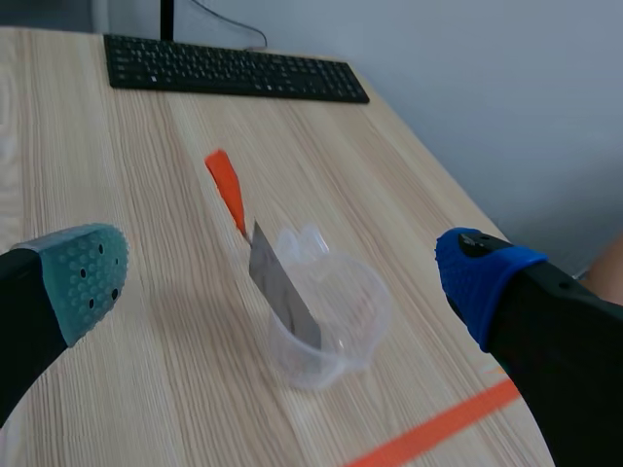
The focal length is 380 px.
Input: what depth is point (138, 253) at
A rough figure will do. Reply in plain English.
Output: Close to 35 cm.
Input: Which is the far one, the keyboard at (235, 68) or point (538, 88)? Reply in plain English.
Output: Point (538, 88) lies farther out.
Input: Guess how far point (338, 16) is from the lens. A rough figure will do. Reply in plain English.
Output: 73 cm, roughly.
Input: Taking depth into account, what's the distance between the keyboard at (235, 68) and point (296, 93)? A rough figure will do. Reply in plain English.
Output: Estimated: 10 cm.
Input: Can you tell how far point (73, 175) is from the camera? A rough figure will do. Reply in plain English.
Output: Maybe 38 cm.
